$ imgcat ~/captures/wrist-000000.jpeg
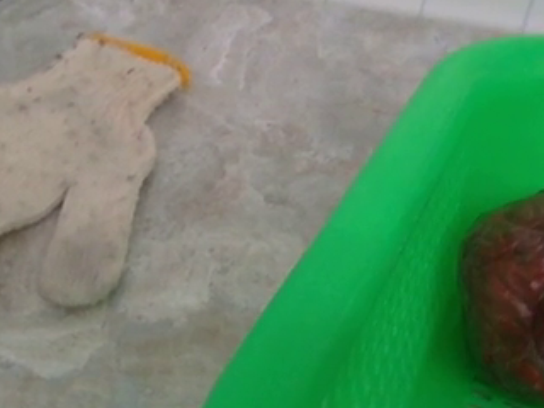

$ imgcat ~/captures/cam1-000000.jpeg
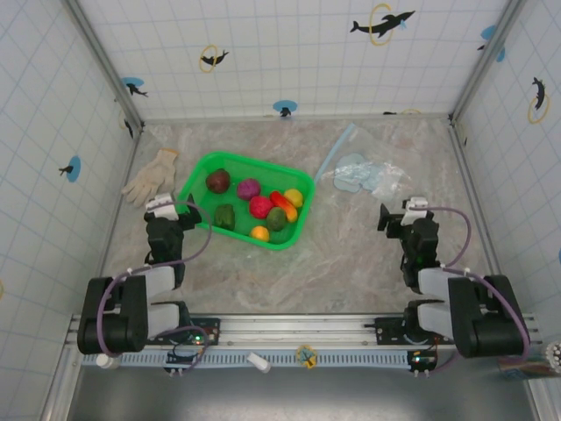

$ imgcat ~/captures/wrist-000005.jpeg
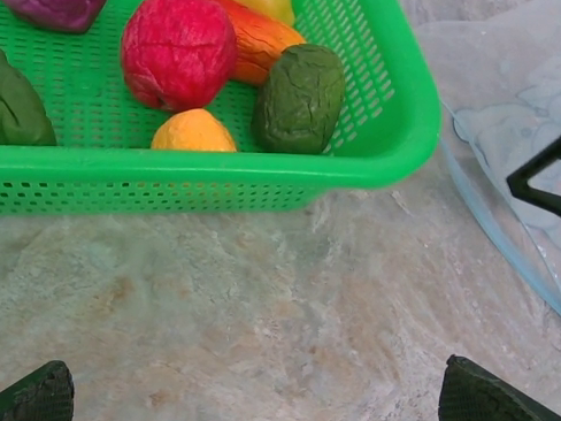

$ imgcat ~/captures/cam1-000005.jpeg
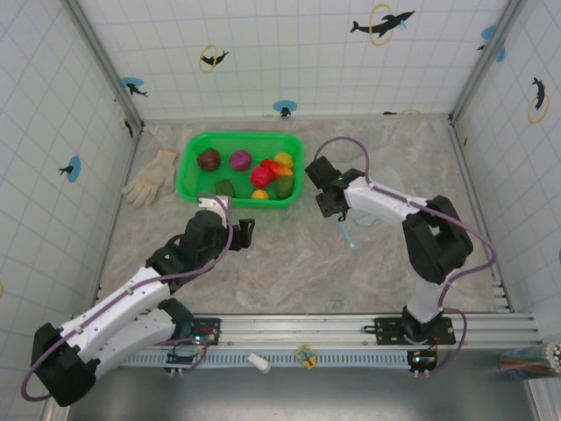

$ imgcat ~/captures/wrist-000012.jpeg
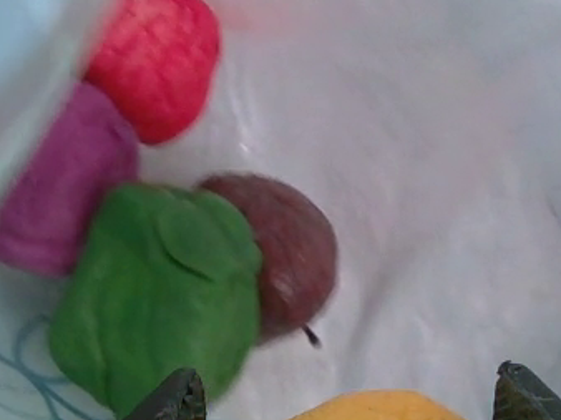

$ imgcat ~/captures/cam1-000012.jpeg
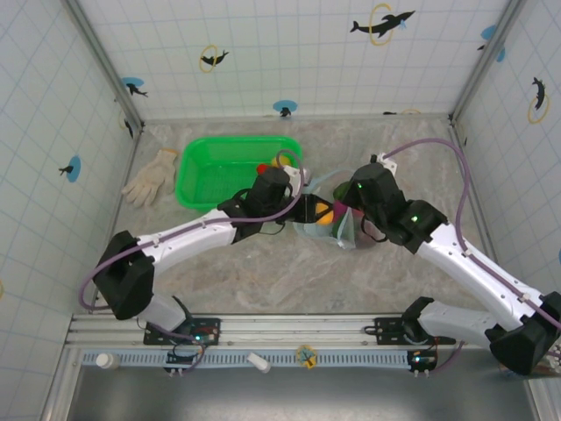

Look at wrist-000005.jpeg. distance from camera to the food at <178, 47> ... 0.260 meters
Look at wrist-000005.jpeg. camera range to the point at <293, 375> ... 0.253 meters
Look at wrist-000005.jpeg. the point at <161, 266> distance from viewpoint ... 0.258 meters
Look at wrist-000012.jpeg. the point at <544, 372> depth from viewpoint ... 0.483 meters
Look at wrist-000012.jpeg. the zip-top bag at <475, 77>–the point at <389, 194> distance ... 0.181 meters
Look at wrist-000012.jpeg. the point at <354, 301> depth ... 0.377 meters
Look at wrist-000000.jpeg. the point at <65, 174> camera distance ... 0.293 meters
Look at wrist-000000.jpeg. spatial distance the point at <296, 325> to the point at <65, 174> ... 0.186 meters
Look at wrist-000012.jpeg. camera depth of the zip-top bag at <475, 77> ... 0.538 meters
